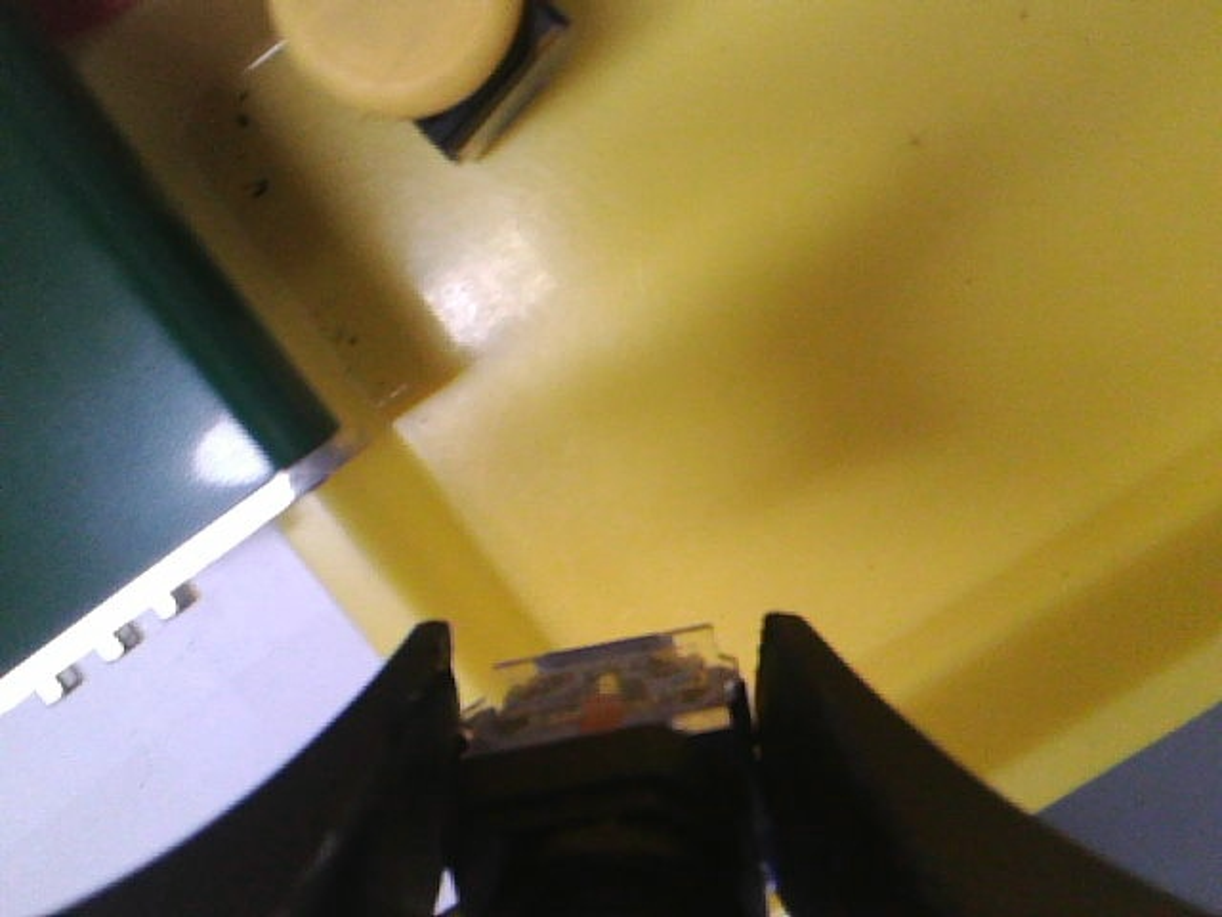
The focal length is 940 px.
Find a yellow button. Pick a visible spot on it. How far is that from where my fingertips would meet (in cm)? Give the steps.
Where the fingertips would meet: at (629, 694), depth: about 11.7 cm
Yellow button: at (401, 58), depth: about 14.3 cm
Ahead = object depth - fingertip depth = 14.3 - 11.7 = 2.6 cm
Right of the fingertips: about -3.4 cm
Down from the fingertips: about -8.9 cm
Straight-line distance = sqrt(ahead^2 + right^2 + down^2) = sqrt(2.6^2 + (-3.4)^2 + (-8.9)^2) = 9.9 cm
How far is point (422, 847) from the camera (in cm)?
9.1
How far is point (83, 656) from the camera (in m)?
0.168
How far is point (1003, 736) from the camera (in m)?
0.220
